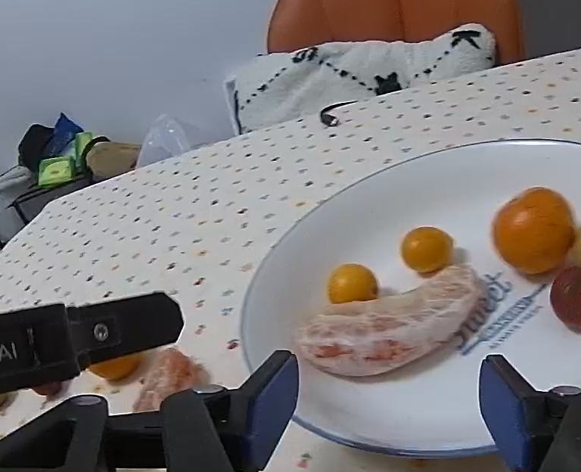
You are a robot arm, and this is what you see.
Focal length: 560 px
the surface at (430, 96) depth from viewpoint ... 0.514 m
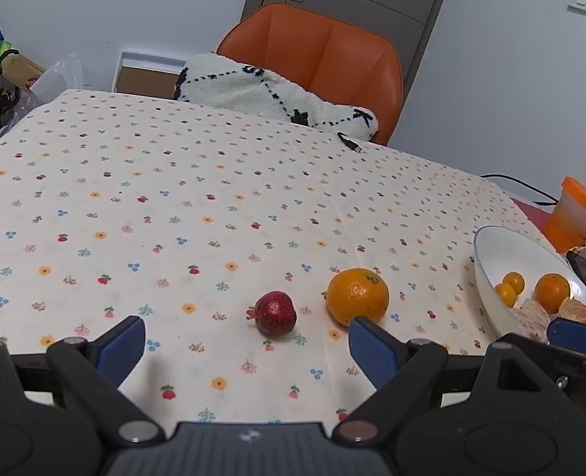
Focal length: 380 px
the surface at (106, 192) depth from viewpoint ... 0.260 m
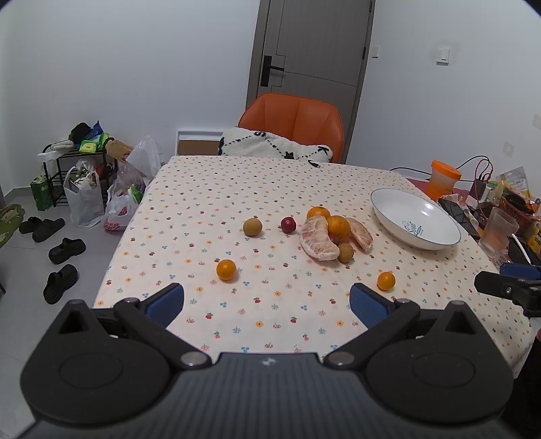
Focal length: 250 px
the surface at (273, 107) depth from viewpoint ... 1.074 m
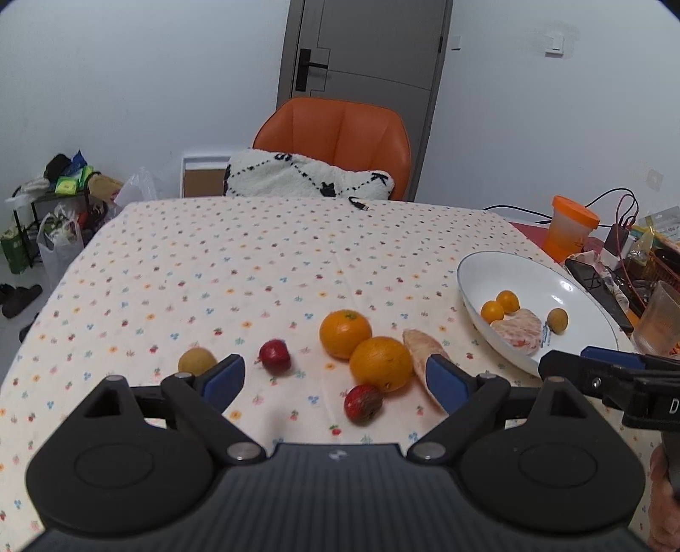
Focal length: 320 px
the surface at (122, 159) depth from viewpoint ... 1.343 m
